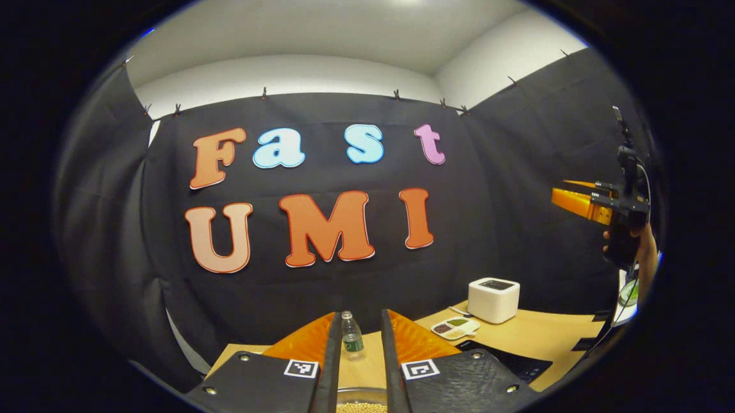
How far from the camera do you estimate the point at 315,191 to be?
721 millimetres

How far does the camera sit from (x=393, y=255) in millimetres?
766

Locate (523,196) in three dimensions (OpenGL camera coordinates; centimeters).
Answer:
(86.2, 6.8, -89.2)

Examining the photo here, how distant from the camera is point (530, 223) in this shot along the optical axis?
2.731 ft

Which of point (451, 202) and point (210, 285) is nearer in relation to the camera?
point (210, 285)

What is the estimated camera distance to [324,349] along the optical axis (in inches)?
3.00

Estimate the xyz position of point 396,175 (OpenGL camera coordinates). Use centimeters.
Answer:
(11.8, 14.0, -80.9)

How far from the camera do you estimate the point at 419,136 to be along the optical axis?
86.6 cm

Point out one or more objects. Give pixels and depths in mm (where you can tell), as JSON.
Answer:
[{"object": "black induction cooktop", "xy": [515, 364]}, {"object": "small divided dish", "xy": [455, 326], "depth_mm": 562}, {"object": "white box appliance", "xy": [492, 299], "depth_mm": 514}, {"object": "small water bottle", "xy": [350, 337]}, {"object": "table", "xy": [557, 338]}, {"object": "metal pot", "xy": [362, 394]}]

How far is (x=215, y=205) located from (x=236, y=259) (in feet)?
0.803

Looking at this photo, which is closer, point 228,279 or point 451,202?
point 228,279

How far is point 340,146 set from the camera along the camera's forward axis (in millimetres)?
778

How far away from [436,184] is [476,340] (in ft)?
2.319

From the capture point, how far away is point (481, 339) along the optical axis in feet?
1.398

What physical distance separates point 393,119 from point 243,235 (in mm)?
846

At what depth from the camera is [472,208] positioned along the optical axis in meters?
0.876

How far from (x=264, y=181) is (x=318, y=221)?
0.880 ft
